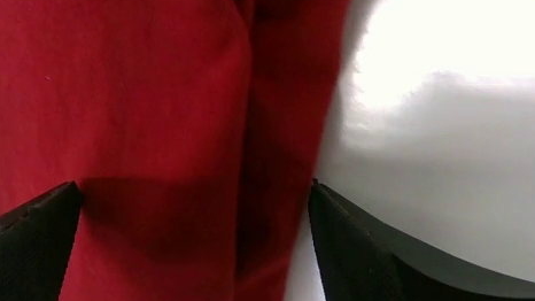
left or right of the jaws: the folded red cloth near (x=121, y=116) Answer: Easy: left.
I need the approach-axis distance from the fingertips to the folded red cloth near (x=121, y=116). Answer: Roughly 0.4 inches.
